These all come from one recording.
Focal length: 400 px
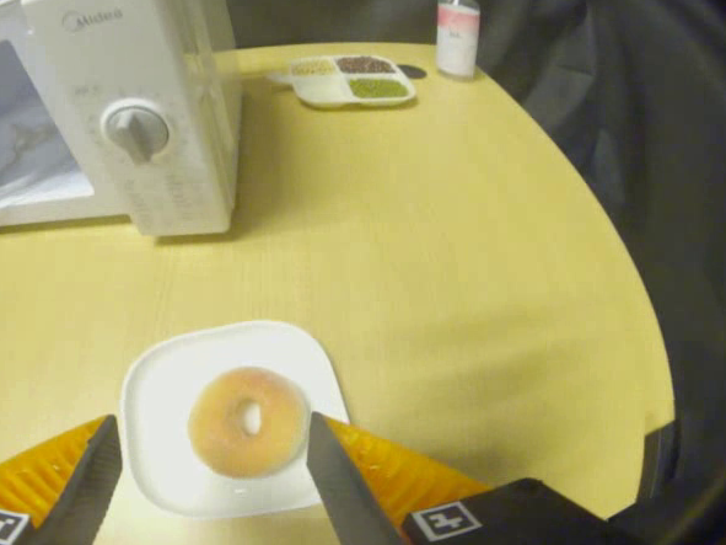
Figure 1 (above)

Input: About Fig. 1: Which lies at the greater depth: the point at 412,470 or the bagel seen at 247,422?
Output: bagel seen at 247,422
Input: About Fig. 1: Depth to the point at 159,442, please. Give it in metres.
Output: 0.21
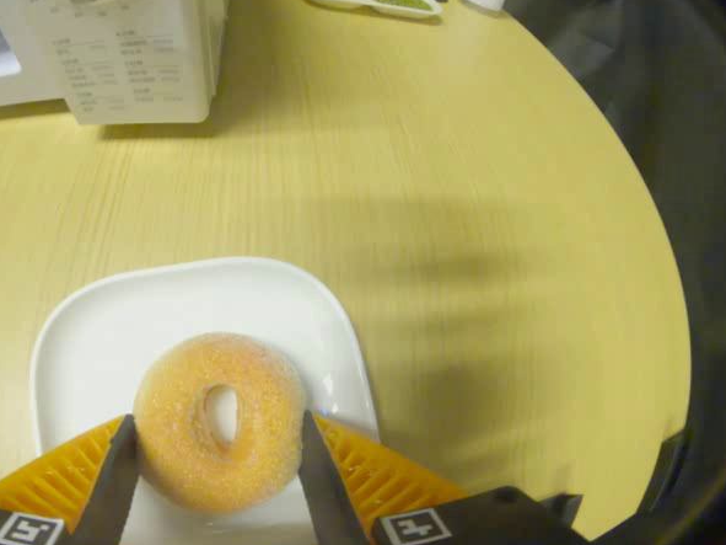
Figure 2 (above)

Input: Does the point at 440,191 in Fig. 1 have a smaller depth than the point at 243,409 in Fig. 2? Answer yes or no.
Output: No
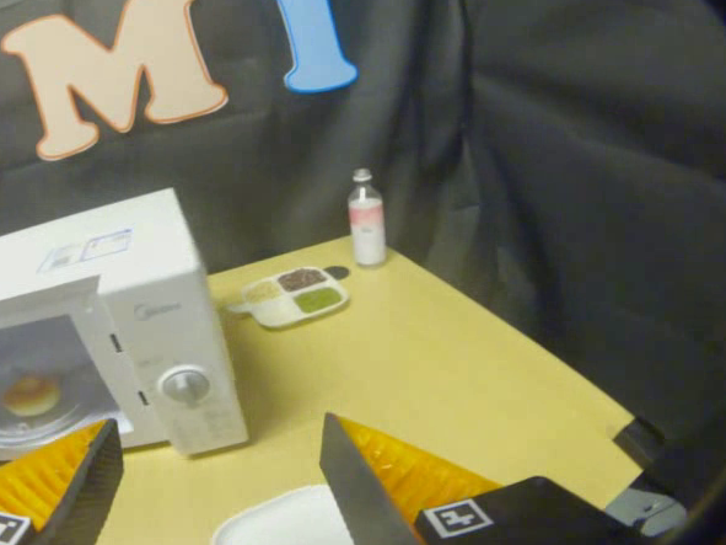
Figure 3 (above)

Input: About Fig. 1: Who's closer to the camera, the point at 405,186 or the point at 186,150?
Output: point at 186,150
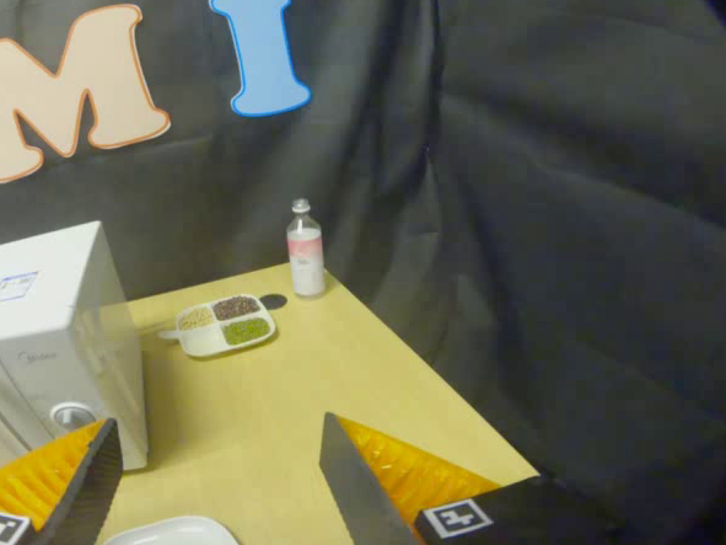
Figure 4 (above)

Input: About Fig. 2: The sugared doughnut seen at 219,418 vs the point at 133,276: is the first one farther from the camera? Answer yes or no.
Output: No
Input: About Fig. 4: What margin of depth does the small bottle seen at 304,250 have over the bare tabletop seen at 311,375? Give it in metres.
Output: 0.14
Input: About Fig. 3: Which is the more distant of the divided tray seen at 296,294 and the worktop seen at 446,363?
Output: divided tray
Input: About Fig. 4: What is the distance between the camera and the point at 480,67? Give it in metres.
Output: 0.67
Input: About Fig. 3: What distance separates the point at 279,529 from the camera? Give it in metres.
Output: 0.28
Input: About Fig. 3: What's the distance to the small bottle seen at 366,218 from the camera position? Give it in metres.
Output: 0.67
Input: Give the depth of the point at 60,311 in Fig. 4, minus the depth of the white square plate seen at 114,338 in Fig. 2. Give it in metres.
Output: 0.09
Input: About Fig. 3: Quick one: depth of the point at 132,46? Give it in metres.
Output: 0.49
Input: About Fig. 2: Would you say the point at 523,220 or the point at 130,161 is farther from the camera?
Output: point at 523,220
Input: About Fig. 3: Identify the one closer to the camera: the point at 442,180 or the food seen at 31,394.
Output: food seen at 31,394
